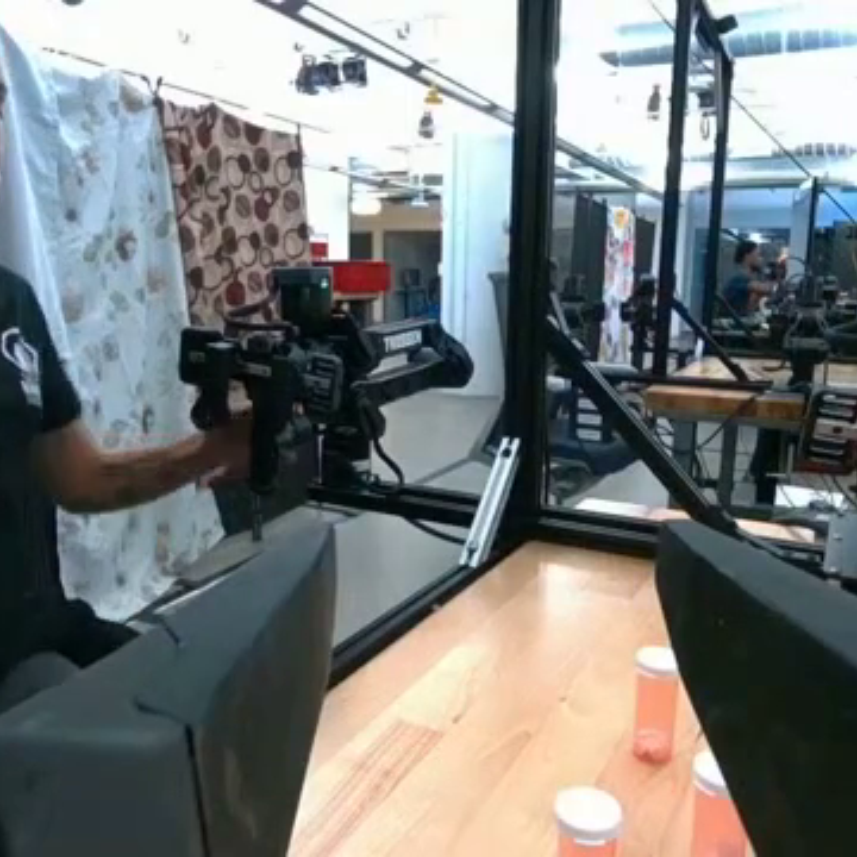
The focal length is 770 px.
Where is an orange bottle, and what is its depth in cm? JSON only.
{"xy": [658, 703], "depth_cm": 44.1}
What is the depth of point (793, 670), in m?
0.075
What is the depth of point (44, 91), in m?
2.125
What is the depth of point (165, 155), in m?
2.602
